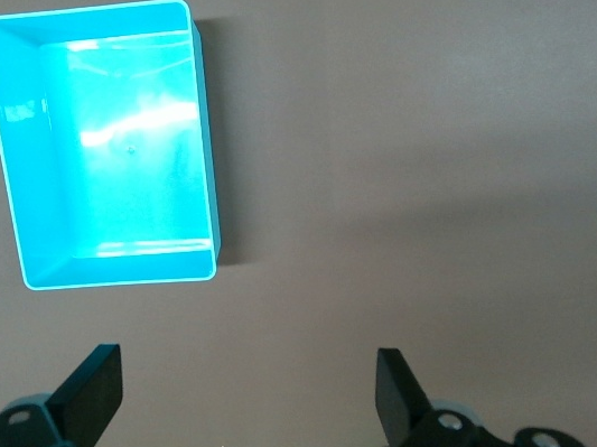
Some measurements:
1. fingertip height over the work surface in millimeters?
445
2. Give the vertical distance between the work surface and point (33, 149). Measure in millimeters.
24
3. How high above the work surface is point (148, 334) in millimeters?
0
